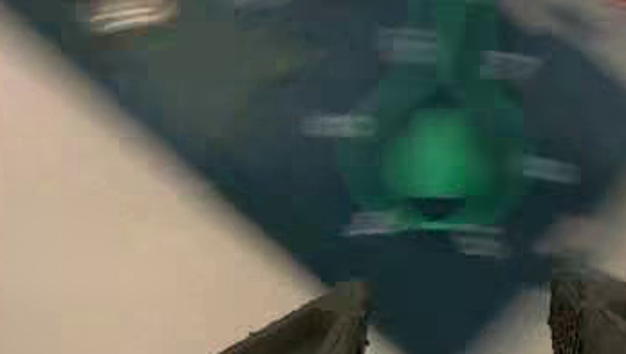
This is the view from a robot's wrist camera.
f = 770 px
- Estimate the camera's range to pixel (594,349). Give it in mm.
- About 109 mm.
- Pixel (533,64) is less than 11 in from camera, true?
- Yes.
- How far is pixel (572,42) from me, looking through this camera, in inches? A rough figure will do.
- About 8 in.
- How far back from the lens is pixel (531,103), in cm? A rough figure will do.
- About 22 cm.
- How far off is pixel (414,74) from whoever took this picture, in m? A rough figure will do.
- About 0.22 m.
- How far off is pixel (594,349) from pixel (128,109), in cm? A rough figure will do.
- About 17 cm.
